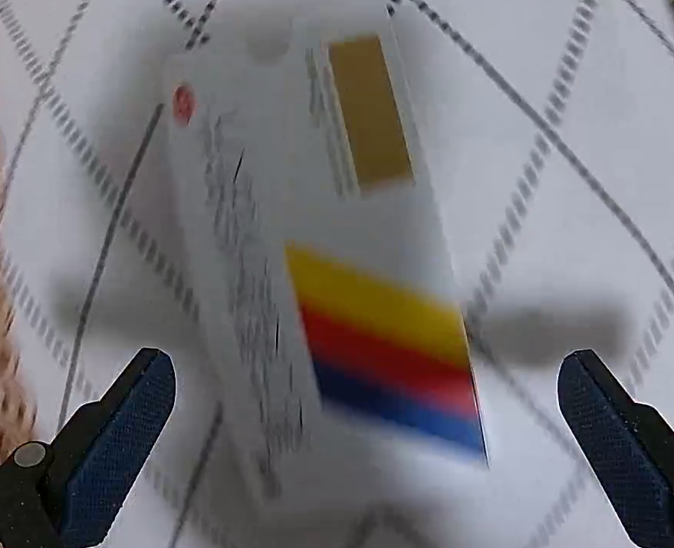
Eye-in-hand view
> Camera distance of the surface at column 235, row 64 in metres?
0.13 m
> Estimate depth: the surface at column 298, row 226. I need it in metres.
0.13 m
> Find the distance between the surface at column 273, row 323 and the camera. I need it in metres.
0.13 m
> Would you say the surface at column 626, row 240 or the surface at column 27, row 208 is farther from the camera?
The surface at column 27, row 208
